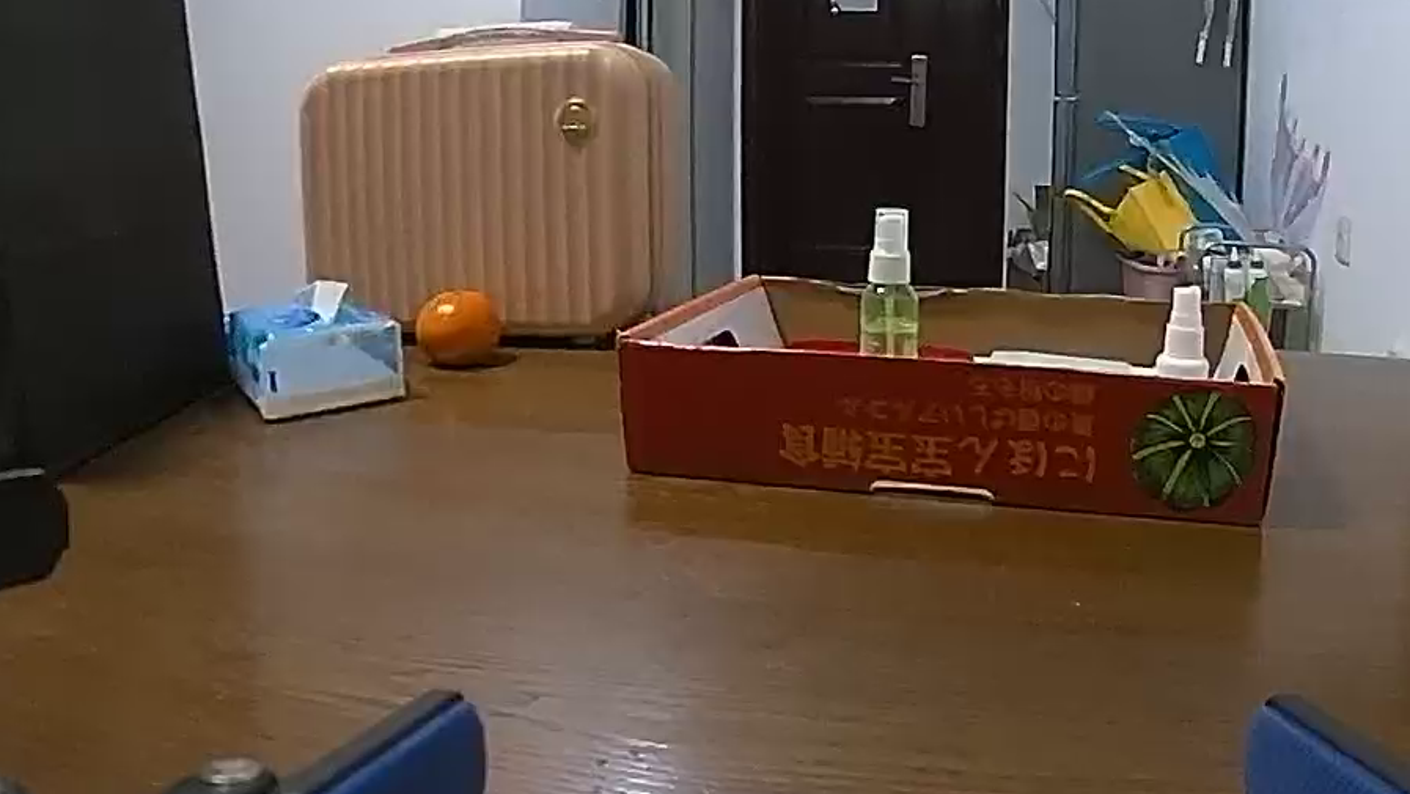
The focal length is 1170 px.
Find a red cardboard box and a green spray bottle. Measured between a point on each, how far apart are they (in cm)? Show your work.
Red cardboard box: at (947, 434), depth ≈ 54.3 cm
Green spray bottle: at (887, 285), depth ≈ 63.0 cm
Gap in the image plane ≈ 8.4 cm
Depth gap = 63.0 - 54.3 = 8.7 cm
Total distance = sqrt(gap in the image plane^2 + depth gap^2) = sqrt(8.4^2 + 8.7^2) = 12.1 cm
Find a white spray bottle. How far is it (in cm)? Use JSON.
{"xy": [1182, 332], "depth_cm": 58.1}
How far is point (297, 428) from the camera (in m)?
0.660
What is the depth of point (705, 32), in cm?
454.7
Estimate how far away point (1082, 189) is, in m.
3.149
